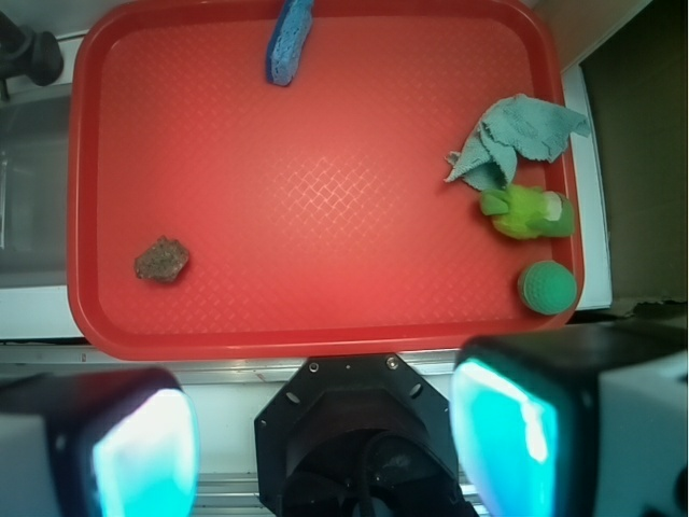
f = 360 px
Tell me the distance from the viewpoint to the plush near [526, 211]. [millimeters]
257

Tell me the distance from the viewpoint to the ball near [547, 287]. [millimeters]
254

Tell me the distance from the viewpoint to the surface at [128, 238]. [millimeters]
279

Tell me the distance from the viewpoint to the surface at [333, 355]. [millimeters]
272

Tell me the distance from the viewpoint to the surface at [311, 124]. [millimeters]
289

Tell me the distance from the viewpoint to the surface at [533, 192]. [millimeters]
262

